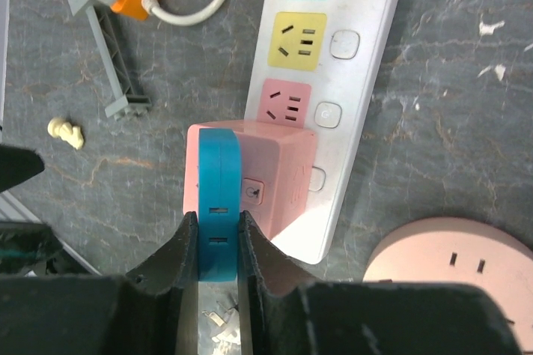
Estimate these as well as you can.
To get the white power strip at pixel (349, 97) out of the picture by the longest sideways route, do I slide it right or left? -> Left
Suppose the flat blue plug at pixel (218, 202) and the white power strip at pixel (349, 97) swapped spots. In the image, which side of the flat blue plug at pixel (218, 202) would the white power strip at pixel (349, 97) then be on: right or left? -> Left
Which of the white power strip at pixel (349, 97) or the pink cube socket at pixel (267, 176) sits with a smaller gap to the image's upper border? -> The white power strip
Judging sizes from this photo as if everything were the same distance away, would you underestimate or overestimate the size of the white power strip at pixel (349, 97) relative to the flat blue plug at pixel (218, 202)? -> Underestimate
